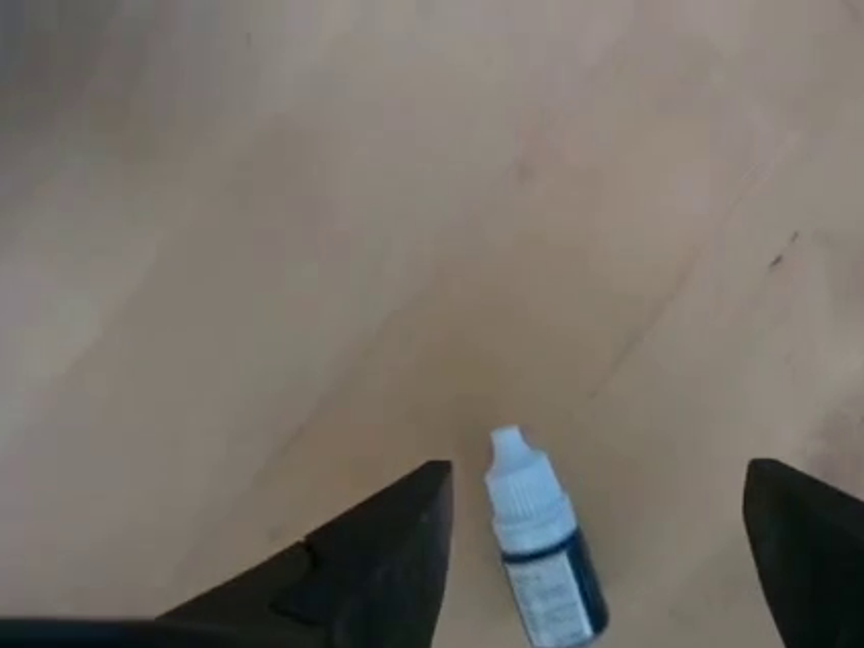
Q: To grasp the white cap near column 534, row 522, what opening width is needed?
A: 15 millimeters.
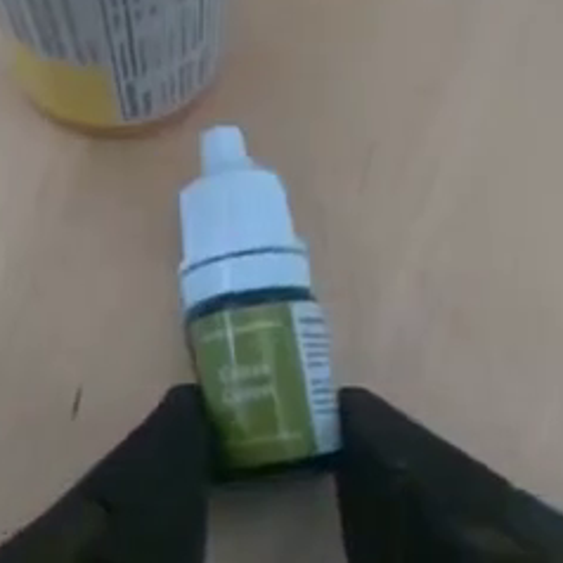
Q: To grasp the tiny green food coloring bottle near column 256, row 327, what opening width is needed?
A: 17 millimeters.
